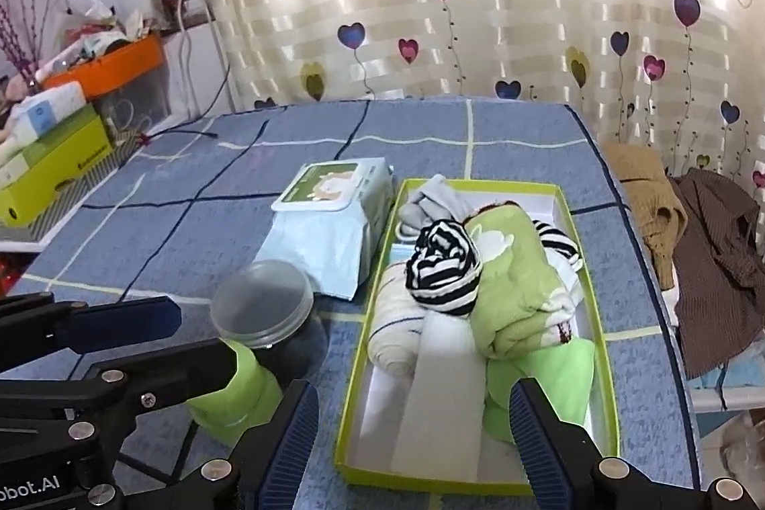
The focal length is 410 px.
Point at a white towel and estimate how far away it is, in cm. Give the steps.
Pixel: (440, 435)
Endpoints: (410, 391), (482, 407)
Span in the image = √((482 − 410)² + (407 − 391)²) = 74 px
Real span ≈ 4.2 cm
Depth = focal length × real span ÷ span in the image = 410 × 4.2 ÷ 74 = 23.3 cm
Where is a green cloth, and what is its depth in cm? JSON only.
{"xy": [522, 292], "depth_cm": 21.6}
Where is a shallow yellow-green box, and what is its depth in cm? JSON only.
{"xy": [373, 407], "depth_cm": 24.8}
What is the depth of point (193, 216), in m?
0.443
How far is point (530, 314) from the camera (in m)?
0.208
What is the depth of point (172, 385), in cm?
10.9
